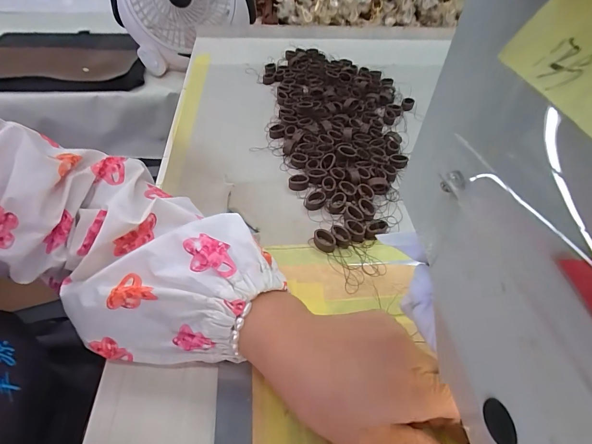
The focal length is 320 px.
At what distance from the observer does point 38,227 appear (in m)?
0.19

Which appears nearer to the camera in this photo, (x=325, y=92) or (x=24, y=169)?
(x=24, y=169)

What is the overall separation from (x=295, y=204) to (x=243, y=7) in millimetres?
470

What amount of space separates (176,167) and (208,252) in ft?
0.66

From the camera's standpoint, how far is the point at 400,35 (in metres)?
0.63

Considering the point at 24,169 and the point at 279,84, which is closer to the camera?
the point at 24,169

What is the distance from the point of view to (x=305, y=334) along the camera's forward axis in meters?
0.19

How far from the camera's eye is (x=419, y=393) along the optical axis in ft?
0.53

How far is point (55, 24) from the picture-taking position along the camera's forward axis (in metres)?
1.09

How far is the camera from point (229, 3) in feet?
2.04

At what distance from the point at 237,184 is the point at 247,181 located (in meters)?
0.01

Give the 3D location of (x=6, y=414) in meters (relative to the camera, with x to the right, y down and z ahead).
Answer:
(-0.154, 0.103, 0.173)

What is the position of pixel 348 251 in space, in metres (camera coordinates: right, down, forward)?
(0.045, 0.025, 0.279)

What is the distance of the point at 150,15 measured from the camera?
0.64 metres

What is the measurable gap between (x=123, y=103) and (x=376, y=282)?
0.61 meters

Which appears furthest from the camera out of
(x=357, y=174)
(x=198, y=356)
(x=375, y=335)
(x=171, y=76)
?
(x=171, y=76)

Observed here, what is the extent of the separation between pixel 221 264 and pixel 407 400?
4.84 inches

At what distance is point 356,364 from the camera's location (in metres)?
0.17

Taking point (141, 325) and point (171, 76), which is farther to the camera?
point (171, 76)

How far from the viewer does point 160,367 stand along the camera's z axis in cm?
22.2

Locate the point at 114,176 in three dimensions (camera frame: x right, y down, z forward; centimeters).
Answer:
(-13.2, -3.3, 23.4)

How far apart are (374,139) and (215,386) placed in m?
0.30

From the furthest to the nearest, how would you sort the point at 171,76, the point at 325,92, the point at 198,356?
the point at 171,76 → the point at 325,92 → the point at 198,356
